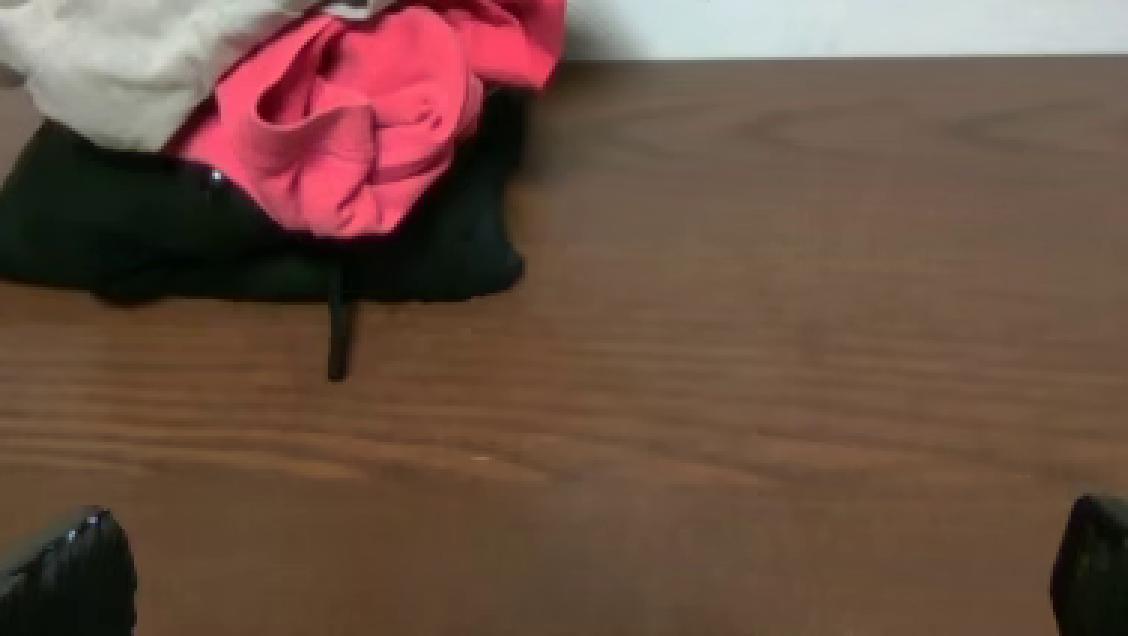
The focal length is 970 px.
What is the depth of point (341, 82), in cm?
35.7
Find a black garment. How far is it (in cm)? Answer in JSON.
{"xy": [126, 225], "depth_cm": 38.2}
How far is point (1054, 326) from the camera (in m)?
0.380
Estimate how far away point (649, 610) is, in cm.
28.0
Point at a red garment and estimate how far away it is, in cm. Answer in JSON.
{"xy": [338, 120], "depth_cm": 34.3}
